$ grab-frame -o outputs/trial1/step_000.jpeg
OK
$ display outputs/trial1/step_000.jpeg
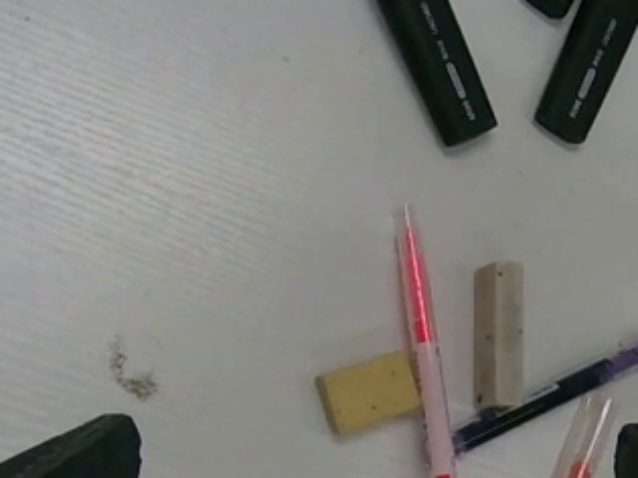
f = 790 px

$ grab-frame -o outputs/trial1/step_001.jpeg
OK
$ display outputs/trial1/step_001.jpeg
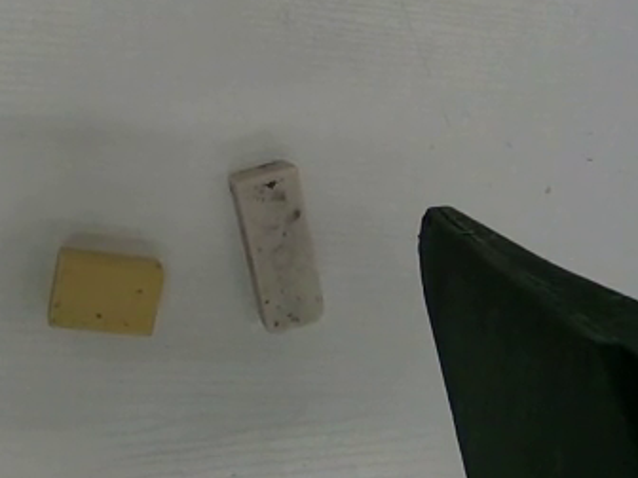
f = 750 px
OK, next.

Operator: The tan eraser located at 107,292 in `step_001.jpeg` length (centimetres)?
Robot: 3.3 cm
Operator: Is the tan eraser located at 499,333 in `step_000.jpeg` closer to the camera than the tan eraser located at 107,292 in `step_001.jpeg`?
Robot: no
